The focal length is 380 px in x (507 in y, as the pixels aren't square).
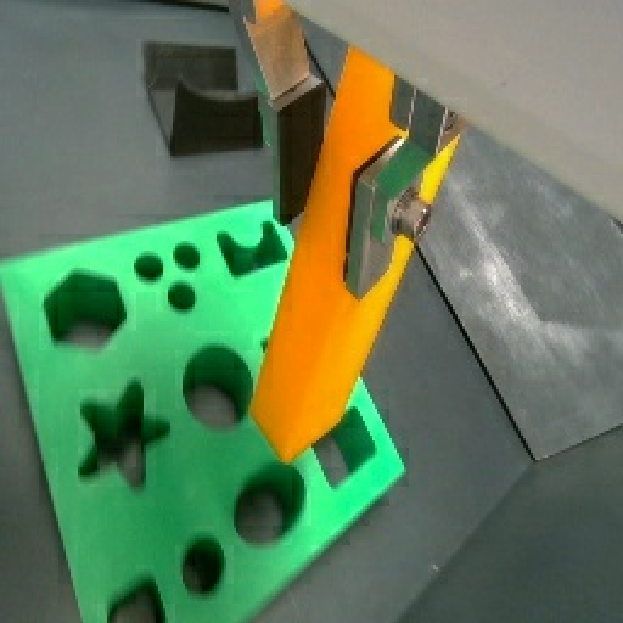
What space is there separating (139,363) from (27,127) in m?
0.249

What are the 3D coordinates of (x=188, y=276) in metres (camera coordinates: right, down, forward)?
(-0.094, -0.023, 0.312)

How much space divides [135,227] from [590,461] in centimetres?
49.5

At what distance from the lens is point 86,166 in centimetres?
37.9

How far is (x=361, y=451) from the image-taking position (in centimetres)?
33.0

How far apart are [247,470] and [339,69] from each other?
0.522 m

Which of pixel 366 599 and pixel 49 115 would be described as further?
pixel 49 115

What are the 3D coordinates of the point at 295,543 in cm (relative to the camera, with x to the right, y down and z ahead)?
(-0.6, 11.7, 25.7)

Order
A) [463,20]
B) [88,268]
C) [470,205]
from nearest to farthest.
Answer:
1. [463,20]
2. [88,268]
3. [470,205]

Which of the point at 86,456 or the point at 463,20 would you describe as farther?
the point at 86,456

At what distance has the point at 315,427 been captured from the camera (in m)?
0.194

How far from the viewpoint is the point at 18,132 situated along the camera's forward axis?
0.365 metres

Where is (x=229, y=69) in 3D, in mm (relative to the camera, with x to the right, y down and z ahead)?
(-98, -242, 499)

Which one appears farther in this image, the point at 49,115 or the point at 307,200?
the point at 49,115

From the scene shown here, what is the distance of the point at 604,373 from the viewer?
435 mm

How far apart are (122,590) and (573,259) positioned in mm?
529

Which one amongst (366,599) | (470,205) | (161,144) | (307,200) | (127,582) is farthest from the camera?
(470,205)

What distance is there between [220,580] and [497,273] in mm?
426

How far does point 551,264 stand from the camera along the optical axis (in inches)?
18.56

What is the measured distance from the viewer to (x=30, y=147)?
1.192ft

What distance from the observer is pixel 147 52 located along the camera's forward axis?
0.438 metres

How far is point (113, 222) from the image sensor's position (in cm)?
36.5

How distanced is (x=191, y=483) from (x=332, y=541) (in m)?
0.134
